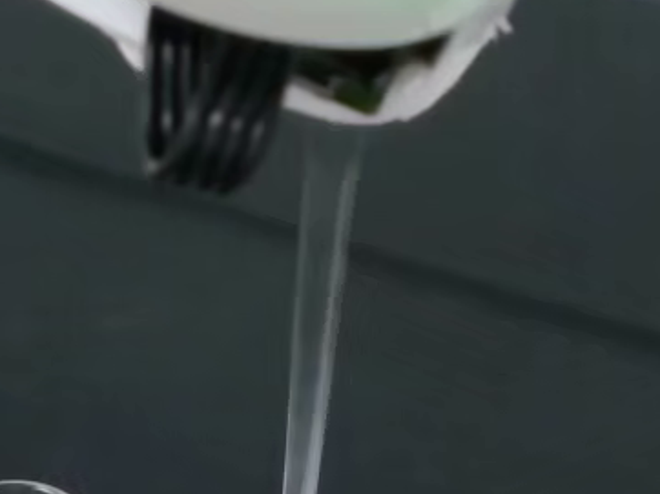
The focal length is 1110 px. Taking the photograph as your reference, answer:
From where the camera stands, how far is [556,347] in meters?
0.573

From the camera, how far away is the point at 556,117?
2.328 feet

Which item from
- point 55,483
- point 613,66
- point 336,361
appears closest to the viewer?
point 55,483

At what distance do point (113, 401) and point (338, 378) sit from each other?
0.108 metres

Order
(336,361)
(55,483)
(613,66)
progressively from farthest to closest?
1. (613,66)
2. (336,361)
3. (55,483)

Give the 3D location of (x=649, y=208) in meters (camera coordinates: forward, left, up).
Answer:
(0.657, -0.184, 0.022)

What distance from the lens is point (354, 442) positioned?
515mm

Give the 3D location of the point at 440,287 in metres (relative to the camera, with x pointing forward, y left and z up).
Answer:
(0.593, -0.058, -0.021)

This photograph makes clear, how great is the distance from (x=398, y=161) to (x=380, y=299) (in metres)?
0.113

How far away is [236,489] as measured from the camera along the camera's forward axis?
1.605 ft

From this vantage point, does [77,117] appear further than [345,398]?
Yes

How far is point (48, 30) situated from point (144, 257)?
0.705 ft

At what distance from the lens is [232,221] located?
2.001 feet

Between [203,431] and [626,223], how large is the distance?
0.282 meters

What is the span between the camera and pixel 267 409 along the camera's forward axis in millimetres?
522

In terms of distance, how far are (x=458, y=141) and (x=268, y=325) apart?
0.634 feet

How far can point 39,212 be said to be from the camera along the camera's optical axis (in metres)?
0.597

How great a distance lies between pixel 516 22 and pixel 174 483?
0.439 meters

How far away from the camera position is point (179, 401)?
20.42 inches

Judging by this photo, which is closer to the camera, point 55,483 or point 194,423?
point 55,483

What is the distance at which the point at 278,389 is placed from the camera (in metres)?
0.532

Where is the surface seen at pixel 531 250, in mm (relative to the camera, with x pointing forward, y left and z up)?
(621, -111, -2)

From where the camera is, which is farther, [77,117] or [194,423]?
[77,117]
